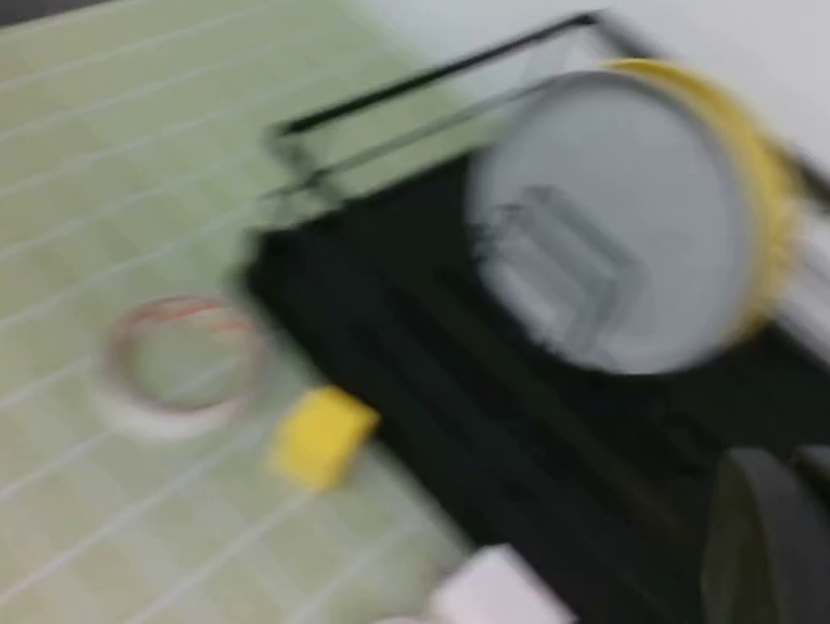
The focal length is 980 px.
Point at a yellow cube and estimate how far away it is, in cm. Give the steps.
Position in the image: (330, 422)
Edge pixels: (288, 416), (353, 458)
Size in pixels = sqrt((353 - 288)**2 + (458 - 416)**2) = 77 px
Physical size ~ 4.3 cm
Distance = focal length * physical size / size in pixels = 980 * 4.3 / 77 = 54.7 cm
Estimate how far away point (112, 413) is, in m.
0.540
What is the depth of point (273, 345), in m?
0.592
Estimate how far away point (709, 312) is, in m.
0.587
